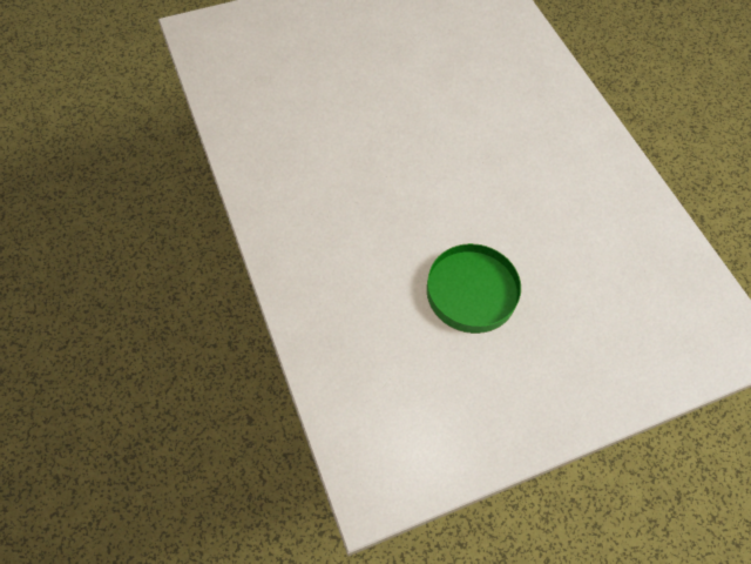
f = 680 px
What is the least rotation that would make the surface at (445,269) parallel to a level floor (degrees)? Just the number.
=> 0
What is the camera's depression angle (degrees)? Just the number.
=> 62
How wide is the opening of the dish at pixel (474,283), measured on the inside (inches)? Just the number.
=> 5.1
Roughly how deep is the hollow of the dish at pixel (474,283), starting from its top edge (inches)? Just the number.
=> 0.8
